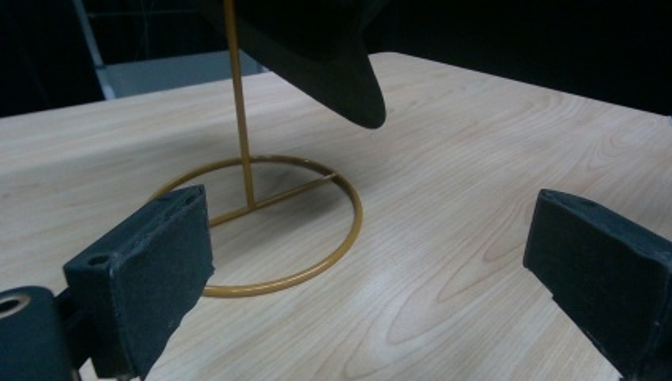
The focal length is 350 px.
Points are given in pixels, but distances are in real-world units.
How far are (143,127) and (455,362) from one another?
38.2 centimetres

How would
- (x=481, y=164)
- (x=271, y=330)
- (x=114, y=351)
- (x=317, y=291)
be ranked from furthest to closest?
(x=481, y=164) → (x=317, y=291) → (x=271, y=330) → (x=114, y=351)

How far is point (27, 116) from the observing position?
0.406m

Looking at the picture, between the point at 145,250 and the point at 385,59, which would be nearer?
the point at 145,250

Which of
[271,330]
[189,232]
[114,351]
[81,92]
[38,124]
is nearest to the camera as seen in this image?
[114,351]

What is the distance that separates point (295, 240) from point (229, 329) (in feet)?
0.239

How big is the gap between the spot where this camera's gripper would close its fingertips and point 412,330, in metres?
0.091

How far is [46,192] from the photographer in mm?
270

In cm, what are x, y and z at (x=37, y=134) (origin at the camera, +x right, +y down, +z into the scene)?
(-31.8, -6.0, 36.3)

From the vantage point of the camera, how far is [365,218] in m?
0.251

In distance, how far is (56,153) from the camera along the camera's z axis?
0.327 meters

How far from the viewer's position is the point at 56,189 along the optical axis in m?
0.275

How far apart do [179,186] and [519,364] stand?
260 mm

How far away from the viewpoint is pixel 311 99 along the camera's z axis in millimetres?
472

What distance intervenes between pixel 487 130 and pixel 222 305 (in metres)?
0.339

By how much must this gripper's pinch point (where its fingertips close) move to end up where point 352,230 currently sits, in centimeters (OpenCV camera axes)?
(0.1, 1.9, 11.8)

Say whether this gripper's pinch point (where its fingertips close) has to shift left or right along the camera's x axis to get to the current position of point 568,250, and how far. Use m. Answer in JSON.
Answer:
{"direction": "right", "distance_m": 0.044}

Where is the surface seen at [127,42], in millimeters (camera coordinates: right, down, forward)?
(-1011, -721, 1653)

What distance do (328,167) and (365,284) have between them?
5.12 inches

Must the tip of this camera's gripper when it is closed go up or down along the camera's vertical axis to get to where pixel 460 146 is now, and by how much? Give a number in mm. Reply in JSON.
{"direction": "up", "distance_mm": 53}

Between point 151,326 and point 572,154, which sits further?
point 572,154

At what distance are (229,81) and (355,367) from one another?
48.6cm

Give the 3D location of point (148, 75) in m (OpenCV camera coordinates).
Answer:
(-0.858, -0.526, 1.559)

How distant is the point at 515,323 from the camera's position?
17.8 cm

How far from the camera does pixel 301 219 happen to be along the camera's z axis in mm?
248

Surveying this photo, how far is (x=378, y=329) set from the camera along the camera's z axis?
0.570 ft

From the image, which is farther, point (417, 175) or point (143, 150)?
point (143, 150)
